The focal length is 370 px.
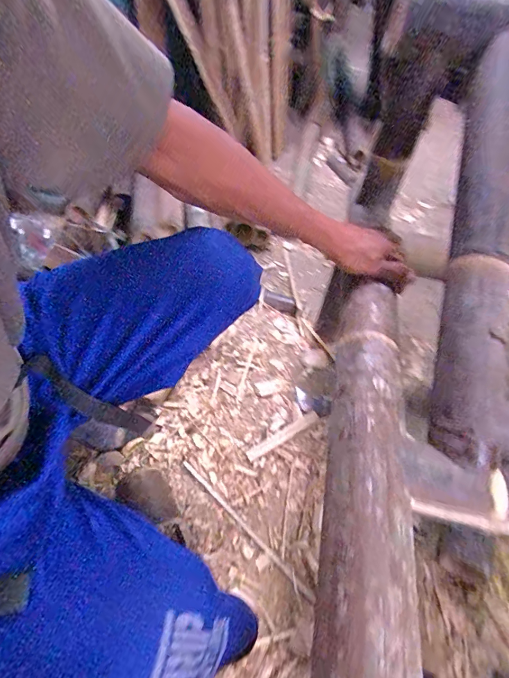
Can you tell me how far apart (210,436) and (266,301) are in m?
0.399

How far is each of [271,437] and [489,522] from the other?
1.423ft

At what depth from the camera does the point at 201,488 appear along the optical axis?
66.4 cm

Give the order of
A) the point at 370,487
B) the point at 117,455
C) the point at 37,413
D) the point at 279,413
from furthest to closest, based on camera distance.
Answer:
1. the point at 279,413
2. the point at 117,455
3. the point at 37,413
4. the point at 370,487

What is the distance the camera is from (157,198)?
94.5cm

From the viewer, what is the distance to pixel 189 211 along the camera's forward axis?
0.927 m

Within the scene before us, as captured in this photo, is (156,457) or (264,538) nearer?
(264,538)

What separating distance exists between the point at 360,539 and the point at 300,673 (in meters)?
0.373

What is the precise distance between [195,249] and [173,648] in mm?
361

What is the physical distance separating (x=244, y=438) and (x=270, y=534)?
0.176 metres

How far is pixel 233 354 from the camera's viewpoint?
861 mm

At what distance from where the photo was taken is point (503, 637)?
21.81 inches

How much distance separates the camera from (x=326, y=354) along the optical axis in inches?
34.20

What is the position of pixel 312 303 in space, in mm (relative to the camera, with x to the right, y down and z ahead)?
(150, -92, 954)

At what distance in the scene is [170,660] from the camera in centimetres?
24.4

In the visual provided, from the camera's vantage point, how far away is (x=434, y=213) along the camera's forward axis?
28.62 inches

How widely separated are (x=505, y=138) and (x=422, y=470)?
0.648m

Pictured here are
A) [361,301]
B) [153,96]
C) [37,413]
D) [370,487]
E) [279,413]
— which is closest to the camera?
[370,487]

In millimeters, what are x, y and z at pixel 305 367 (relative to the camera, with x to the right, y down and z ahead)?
(117, 66, 853)

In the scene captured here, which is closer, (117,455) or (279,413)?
(117,455)

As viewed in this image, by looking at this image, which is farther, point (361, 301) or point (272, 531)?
point (272, 531)

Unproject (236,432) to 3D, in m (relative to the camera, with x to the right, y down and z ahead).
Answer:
(-0.036, 0.185, 0.736)

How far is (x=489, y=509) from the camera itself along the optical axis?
0.330 m
